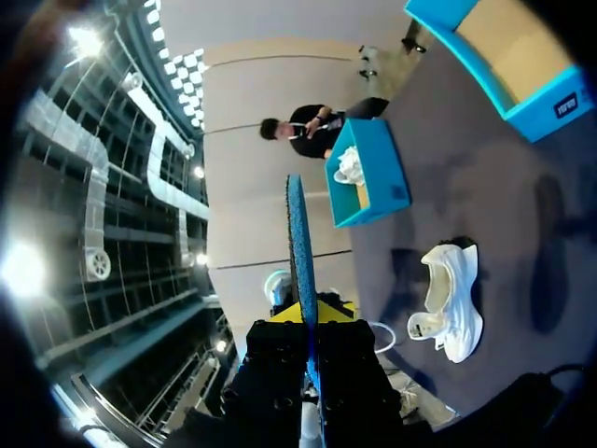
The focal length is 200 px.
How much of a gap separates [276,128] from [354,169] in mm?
1085

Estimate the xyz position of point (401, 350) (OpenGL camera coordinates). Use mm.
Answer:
(351, -473, -605)

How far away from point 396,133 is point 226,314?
2.144 metres

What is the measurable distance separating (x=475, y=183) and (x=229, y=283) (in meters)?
1.937

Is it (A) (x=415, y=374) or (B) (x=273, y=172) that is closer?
(A) (x=415, y=374)

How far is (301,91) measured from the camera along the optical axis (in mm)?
1728

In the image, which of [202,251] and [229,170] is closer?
[229,170]

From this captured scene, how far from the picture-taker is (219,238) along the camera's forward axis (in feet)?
5.800

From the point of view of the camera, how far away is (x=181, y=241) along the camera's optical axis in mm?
4777

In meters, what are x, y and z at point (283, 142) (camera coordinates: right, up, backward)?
(-0.296, 0.900, -1.877)

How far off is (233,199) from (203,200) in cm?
437.0

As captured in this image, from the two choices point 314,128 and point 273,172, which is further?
point 273,172

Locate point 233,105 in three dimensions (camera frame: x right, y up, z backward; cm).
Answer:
(-82.2, 131.1, -165.1)

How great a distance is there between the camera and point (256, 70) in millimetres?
1531

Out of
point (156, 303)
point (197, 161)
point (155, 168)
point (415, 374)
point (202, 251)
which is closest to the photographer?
point (415, 374)

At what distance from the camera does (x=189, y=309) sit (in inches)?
183.24

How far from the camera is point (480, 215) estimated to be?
28.6 centimetres

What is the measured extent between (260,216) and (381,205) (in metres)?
1.559

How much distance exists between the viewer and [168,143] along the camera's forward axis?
12.435ft

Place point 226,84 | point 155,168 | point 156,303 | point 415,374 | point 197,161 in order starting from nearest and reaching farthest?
point 415,374
point 226,84
point 155,168
point 156,303
point 197,161

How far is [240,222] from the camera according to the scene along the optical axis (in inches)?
73.00

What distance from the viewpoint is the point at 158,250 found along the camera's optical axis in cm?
417.1

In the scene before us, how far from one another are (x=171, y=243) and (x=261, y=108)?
4.726 metres
